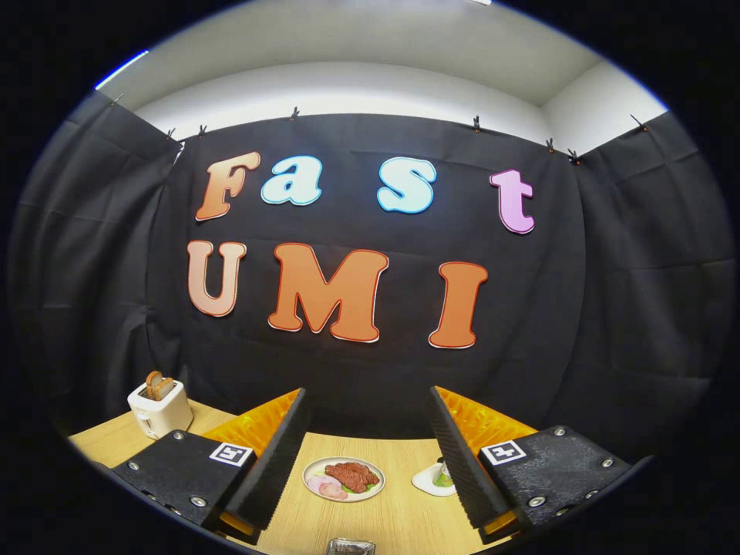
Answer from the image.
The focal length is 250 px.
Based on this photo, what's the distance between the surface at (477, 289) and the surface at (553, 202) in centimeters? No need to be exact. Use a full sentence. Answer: Going straight from the surface at (477, 289) to the surface at (553, 202) covers 51cm.
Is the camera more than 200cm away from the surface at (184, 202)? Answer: no
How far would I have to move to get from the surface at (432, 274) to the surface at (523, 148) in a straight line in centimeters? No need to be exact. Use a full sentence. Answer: The Euclidean distance from the surface at (432, 274) to the surface at (523, 148) measures 71cm.
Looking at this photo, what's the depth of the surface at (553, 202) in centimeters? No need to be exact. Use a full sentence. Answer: The picture puts the surface at (553, 202) at a depth of 72cm.
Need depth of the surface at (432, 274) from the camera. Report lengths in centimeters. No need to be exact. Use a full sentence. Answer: Seen from the camera, the surface at (432, 274) lies at a depth of 75cm.
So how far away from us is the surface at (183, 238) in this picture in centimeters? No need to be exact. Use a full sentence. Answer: Relative to the camera, the surface at (183, 238) sits at a depth of 83cm.
